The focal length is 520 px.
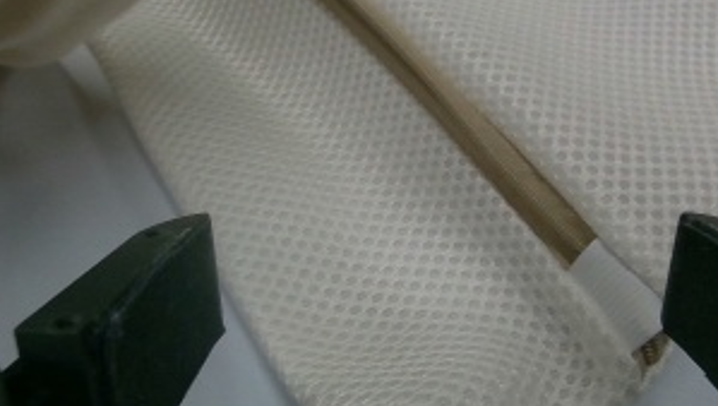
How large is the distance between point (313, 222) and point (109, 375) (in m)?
0.083

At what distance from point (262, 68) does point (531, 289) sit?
0.112m

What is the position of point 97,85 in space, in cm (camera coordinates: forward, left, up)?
(18.8, 8.8, 4.0)

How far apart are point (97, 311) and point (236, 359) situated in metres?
0.068

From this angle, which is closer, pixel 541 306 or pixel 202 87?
pixel 541 306

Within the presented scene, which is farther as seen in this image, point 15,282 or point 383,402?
point 15,282

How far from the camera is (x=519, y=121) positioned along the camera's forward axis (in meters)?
0.135

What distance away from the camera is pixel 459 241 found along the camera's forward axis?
5.27 inches

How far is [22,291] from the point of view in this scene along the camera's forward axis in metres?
0.146

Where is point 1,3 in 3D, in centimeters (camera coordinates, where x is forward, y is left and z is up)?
(14.4, 9.0, 5.1)

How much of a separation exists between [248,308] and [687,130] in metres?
0.124

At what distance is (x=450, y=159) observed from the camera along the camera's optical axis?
0.145 meters

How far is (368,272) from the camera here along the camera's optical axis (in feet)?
0.438

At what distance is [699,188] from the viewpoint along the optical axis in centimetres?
12.2

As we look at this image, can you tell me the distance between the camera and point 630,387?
10.6 centimetres

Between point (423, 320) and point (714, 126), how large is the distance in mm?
95

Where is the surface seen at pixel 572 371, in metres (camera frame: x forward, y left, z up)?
(0.111, -0.048, -0.037)

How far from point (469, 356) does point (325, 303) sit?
0.123 ft

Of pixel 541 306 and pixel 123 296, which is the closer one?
pixel 123 296

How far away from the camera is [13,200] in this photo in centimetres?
16.4

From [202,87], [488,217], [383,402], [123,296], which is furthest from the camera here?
[202,87]

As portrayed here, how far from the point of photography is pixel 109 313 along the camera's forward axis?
65mm

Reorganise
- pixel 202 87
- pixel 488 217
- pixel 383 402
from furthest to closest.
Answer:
pixel 202 87
pixel 488 217
pixel 383 402
